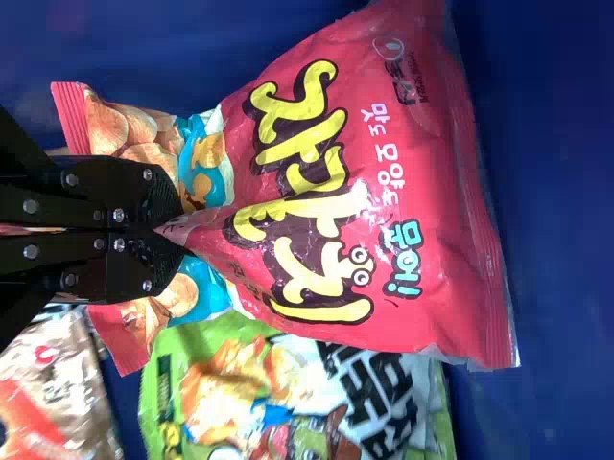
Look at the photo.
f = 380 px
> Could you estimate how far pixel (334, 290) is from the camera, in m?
0.148 m
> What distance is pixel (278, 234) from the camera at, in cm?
14.2 cm
